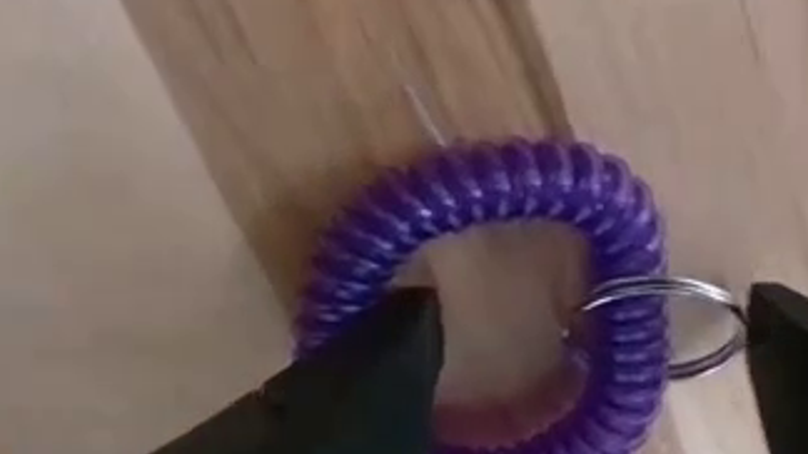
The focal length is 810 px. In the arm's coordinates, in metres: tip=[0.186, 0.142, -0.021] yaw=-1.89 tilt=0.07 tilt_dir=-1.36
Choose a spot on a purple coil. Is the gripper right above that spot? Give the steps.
Purple coil: at (487, 183)
Going straight down, the gripper lands at: (605, 316)
Offset right in the image: about -0.015 m
Offset up in the image: about 0.021 m
Image right, in the arm's axes = (cos(yaw), sin(yaw)) = (cos(-1.89), sin(-1.89)) = (-0.314, -0.949)
Image up, in the arm's axes = (-sin(yaw), cos(yaw)) = (0.949, -0.314)
Move = offset right * image right + offset up * image up = -0.015 * (-0.314, -0.949) + 0.021 * (0.949, -0.314) = (0.025, 0.008) m
Target = tip + move = (0.186, 0.142) + (0.025, 0.008) = (0.211, 0.150) m
Length of the move = sqrt(0.025^2 + 0.008^2) = 0.026 m
Lined up (within 0.02 m)? 0.026 >= 0.02, so no
